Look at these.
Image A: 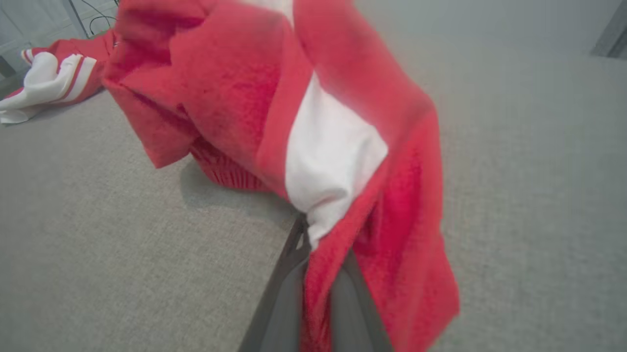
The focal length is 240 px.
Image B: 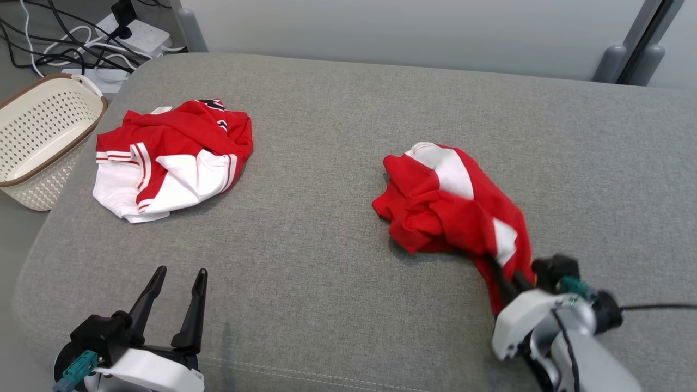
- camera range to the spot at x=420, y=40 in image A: 27 cm
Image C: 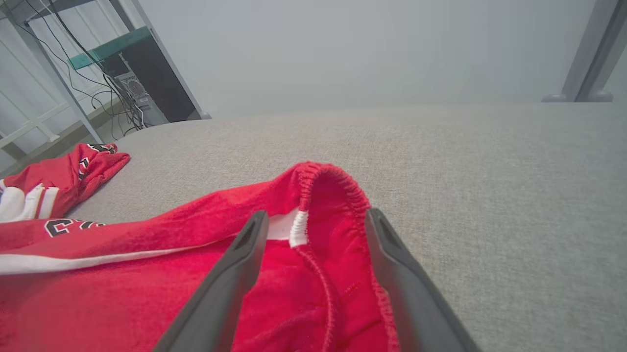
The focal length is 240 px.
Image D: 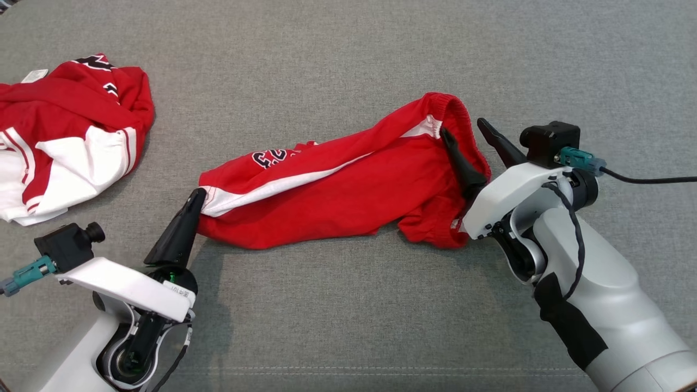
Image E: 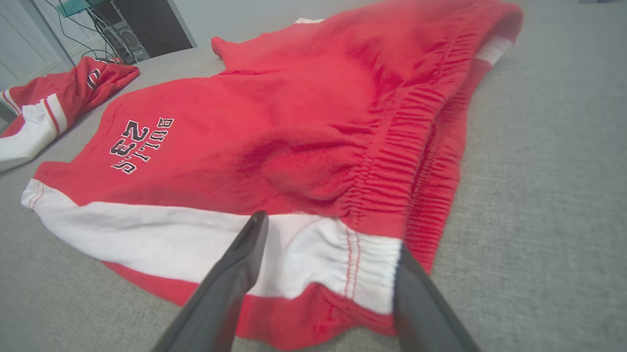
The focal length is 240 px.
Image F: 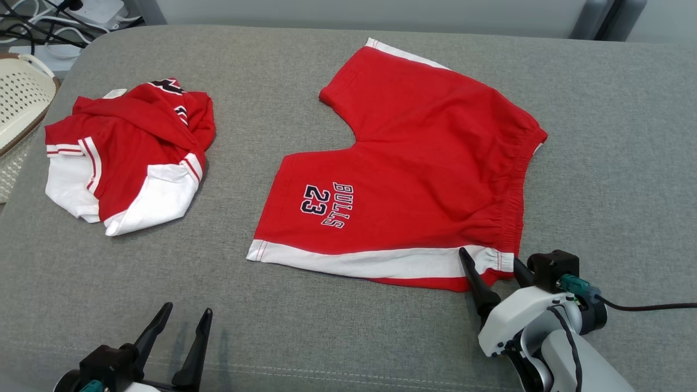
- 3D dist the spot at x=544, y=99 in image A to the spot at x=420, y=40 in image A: 15 cm
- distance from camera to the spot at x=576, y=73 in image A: 20 cm
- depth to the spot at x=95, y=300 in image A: 13 cm
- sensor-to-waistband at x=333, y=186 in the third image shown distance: 13 cm
